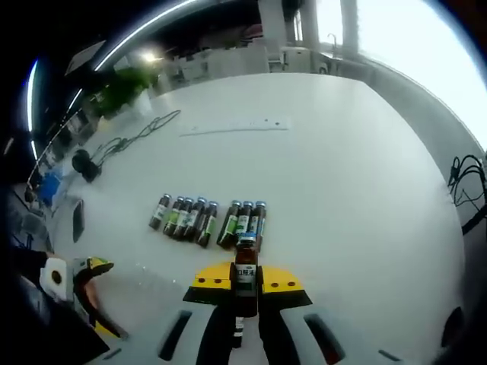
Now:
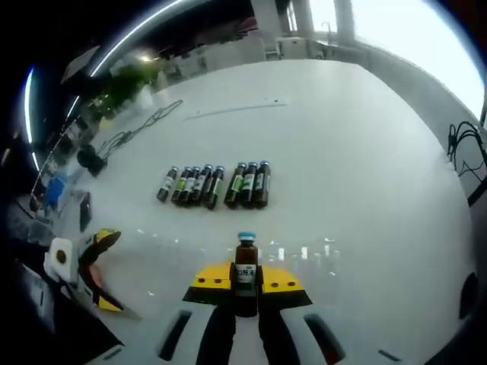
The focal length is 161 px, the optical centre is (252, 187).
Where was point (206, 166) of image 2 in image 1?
[199, 199]
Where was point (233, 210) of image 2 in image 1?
[226, 251]
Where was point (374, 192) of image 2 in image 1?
[370, 237]
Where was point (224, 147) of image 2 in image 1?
[219, 177]
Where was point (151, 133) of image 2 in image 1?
[146, 145]
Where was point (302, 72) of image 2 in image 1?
[306, 89]
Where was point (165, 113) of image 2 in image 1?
[162, 123]
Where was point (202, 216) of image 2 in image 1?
[195, 253]
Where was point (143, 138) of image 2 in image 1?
[138, 150]
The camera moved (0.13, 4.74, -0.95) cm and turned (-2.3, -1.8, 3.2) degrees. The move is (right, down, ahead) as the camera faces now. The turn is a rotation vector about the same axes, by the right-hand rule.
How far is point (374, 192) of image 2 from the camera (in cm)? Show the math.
Match in image 1: (370, 237)
Lens distortion: too large to triangulate
Depth by eye ≈ 18.1 cm
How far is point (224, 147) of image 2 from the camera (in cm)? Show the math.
Match in image 1: (219, 177)
Lens distortion: small
Corrected for the turn = (219, 177) rotated by (2.3, 1.8, -3.2) degrees = (223, 172)
Shift in y = 172 - 147 = 25 px
Pixels from centre = 172 - 187 = -15 px
Depth = (focal length · move down - pixels from centre · move ahead) / shift = (161 · 4.74 - (-15) · (-0.95)) / 25 = (763.14 - 14.25) / 25 = 748.89 / 25 = 30.0 cm
